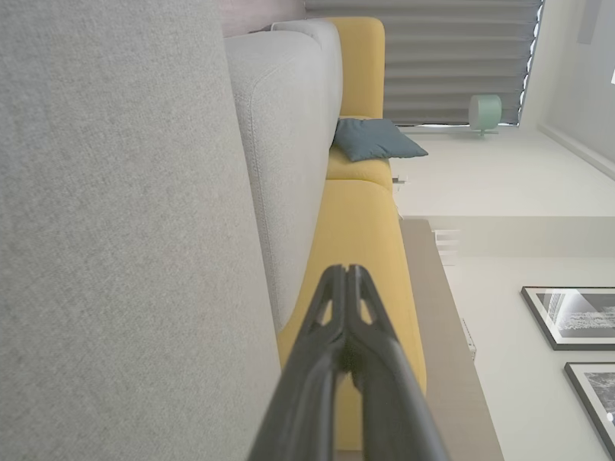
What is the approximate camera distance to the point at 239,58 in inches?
27.37

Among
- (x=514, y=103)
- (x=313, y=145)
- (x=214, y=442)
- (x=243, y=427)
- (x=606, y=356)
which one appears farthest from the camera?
(x=514, y=103)

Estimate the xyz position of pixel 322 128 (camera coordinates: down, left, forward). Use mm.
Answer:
(-353, -55, 1304)

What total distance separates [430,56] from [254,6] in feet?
7.202

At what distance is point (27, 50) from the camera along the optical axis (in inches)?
6.04

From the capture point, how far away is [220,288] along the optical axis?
0.330 m

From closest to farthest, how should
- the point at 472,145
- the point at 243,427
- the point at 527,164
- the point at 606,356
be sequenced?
the point at 243,427
the point at 606,356
the point at 527,164
the point at 472,145

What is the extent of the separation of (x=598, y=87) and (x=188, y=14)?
3578 mm

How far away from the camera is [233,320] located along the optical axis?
1.173 ft

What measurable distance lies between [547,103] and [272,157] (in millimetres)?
3858

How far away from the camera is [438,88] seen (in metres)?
3.542

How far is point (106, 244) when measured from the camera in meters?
0.195

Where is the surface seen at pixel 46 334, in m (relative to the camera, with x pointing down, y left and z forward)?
(0.043, 0.108, 0.160)

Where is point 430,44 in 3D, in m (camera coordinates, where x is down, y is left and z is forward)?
(-1.713, -1.135, 3.365)

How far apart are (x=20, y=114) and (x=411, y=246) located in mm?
1774

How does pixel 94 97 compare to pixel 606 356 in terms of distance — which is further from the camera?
pixel 606 356

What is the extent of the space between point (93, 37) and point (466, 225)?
2.121 meters

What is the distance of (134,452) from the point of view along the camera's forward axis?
0.697 feet

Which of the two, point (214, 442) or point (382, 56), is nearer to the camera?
point (214, 442)

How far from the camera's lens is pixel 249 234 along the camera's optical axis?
0.436 m

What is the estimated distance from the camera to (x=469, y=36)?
3291 millimetres

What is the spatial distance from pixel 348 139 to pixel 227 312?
1.763 meters

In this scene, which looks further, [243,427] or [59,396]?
[243,427]
